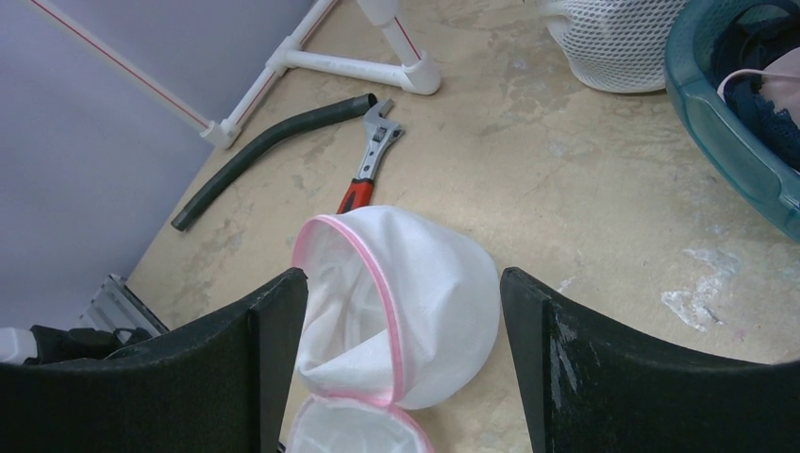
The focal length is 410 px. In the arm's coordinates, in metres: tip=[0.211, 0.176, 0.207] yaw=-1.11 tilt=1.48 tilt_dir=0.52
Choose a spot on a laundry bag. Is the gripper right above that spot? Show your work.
Laundry bag: pixel (398, 337)
Where the gripper would land: (546, 381)
Error right in the picture ≈ -0.056 m
Error up in the picture ≈ 0.010 m
Picture right, in the arm's axes = (cos(yaw), sin(yaw)) = (cos(-1.11), sin(-1.11)) = (0.445, -0.896)
Picture up, in the arm's axes = (-sin(yaw), cos(yaw)) = (0.896, 0.445)
Move = error right · picture right + error up · picture up = -0.056 · (0.445, -0.896) + 0.010 · (0.896, 0.445) = (-0.016, 0.055) m
Target = tip + move = (0.211, 0.176) + (-0.016, 0.055) = (0.195, 0.231) m
Length of the move = √((-0.016)² + 0.055²) = 0.057 m
Lined up (within 0.02 m)? 0.057 ≥ 0.02, so no
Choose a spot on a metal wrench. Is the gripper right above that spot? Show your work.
Metal wrench: pixel (384, 129)
Where the gripper would land: (546, 381)
Error right in the picture ≈ -0.135 m
Error up in the picture ≈ 0.305 m
Picture right, in the arm's axes = (cos(yaw), sin(yaw)) = (cos(-1.11), sin(-1.11)) = (0.445, -0.896)
Picture up, in the arm's axes = (-sin(yaw), cos(yaw)) = (0.896, 0.445)
Move = error right · picture right + error up · picture up = -0.135 · (0.445, -0.896) + 0.305 · (0.896, 0.445) = (0.213, 0.257) m
Target = tip + move = (0.211, 0.176) + (0.213, 0.257) = (0.424, 0.433) m
Length of the move = √(0.213² + 0.257²) = 0.334 m
Lined up (within 0.02 m)? 0.334 ≥ 0.02, so no
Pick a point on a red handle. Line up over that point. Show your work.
Red handle: pixel (365, 184)
Where the gripper would land: (546, 381)
Error right in the picture ≈ -0.160 m
Error up in the picture ≈ 0.231 m
Picture right, in the arm's axes = (cos(yaw), sin(yaw)) = (cos(-1.11), sin(-1.11)) = (0.445, -0.896)
Picture up, in the arm's axes = (-sin(yaw), cos(yaw)) = (0.896, 0.445)
Move = error right · picture right + error up · picture up = -0.160 · (0.445, -0.896) + 0.231 · (0.896, 0.445) = (0.136, 0.246) m
Target = tip + move = (0.211, 0.176) + (0.136, 0.246) = (0.347, 0.422) m
Length of the move = √(0.136² + 0.246²) = 0.281 m
Lined up before moving (within 0.02 m)? 0.281 ≥ 0.02, so no
